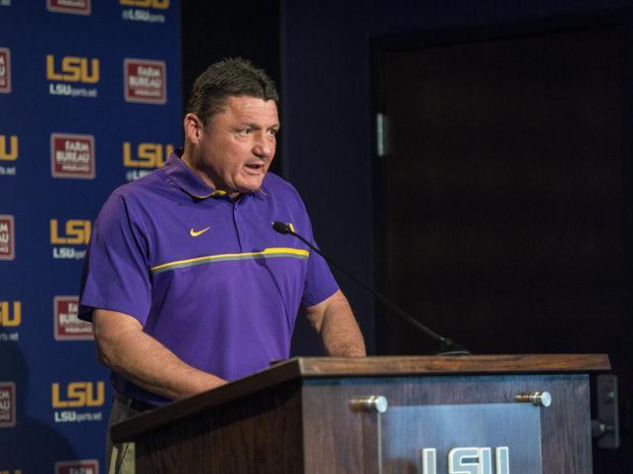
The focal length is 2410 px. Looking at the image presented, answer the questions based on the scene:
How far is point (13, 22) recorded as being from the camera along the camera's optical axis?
8835 mm

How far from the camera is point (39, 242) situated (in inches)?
346

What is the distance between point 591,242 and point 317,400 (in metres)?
5.76

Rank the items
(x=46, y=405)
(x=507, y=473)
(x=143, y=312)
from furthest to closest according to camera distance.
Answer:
(x=46, y=405) > (x=143, y=312) > (x=507, y=473)

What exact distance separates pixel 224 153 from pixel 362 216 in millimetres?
4873

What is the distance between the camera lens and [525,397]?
13.8 ft

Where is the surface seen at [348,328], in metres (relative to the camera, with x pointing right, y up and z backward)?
(0.08, -0.22, -5.70)

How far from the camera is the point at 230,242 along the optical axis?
17.5 ft

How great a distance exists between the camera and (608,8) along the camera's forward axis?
9282 millimetres

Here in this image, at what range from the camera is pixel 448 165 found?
32.8 feet

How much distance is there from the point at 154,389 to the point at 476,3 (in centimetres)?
539

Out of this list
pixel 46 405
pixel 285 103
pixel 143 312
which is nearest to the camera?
pixel 143 312

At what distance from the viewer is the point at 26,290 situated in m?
8.68

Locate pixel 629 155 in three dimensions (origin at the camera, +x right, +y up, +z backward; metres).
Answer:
(1.19, 0.31, -9.16)

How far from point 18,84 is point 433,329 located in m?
2.22

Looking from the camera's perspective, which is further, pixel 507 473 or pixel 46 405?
pixel 46 405

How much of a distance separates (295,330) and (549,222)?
4.29 ft

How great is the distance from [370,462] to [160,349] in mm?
1025

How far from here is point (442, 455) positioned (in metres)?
3.95

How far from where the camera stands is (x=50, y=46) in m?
8.96

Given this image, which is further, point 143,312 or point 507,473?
point 143,312

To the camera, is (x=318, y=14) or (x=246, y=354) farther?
(x=318, y=14)

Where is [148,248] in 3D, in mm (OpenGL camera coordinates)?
(-359, -25, -5160)
